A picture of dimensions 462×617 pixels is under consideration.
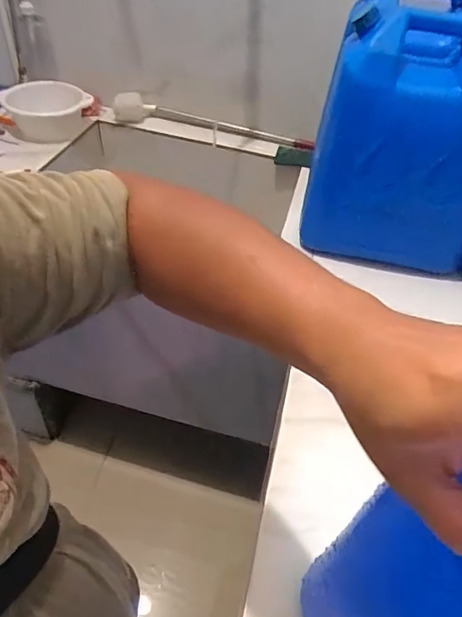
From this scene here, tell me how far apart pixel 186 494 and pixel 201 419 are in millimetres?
412

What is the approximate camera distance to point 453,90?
2.305ft

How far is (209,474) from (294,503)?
91.6 centimetres

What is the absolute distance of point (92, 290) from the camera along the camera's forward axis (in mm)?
309

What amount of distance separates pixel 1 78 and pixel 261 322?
1.378m

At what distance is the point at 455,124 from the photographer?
71.8 centimetres

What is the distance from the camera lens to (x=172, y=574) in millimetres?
1575

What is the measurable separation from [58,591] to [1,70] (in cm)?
138.5

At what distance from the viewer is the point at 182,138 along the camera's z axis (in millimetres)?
1240

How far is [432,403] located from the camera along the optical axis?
175 mm

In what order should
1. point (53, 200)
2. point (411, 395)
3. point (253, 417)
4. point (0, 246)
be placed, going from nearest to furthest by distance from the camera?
point (411, 395), point (0, 246), point (53, 200), point (253, 417)

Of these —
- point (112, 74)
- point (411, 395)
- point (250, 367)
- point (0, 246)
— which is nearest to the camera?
point (411, 395)

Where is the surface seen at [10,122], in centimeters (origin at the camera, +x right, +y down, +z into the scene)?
(-55.7, -46.9, 112.9)

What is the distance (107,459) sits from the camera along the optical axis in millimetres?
1452

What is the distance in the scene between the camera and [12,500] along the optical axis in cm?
26.9

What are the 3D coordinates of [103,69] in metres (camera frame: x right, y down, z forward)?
(-0.366, -0.681, 1.292)

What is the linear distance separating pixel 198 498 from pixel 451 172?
115.2 cm

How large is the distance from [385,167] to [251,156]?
0.525 metres

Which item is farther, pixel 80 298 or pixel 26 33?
pixel 26 33

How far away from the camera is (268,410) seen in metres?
1.052

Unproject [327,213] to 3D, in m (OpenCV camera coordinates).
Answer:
(0.190, -0.187, 0.896)

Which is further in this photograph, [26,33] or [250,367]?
[26,33]

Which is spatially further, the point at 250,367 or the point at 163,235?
the point at 250,367
